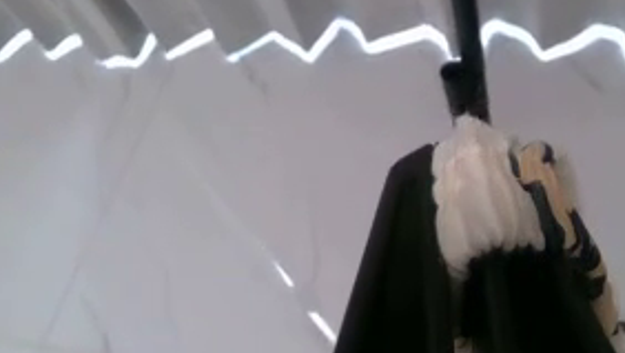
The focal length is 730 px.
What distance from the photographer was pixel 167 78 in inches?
67.44

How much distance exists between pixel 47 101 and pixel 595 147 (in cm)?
126.2

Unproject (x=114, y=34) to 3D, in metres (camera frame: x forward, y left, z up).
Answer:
(1.758, 0.461, 0.334)

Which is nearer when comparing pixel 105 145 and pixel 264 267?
pixel 264 267

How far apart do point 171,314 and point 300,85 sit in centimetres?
54.8

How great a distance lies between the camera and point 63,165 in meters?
1.683

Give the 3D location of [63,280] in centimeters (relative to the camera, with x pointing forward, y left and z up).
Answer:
(152.7, 50.4, -21.4)

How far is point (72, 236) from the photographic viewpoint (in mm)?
1576

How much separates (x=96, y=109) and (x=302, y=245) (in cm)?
65.0

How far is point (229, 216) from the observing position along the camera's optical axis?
4.867ft

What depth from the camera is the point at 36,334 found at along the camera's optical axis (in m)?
1.480

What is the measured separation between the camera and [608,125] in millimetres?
1327

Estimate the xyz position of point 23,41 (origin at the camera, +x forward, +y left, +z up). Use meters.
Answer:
(1.925, 0.731, 0.345)

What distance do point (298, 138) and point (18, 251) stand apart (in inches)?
25.36

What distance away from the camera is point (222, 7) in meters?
1.548

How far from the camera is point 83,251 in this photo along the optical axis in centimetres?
154.8

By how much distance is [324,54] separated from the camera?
1.588 metres

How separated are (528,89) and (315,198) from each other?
478 mm

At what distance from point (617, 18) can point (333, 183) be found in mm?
630

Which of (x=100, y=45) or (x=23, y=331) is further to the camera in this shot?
(x=100, y=45)
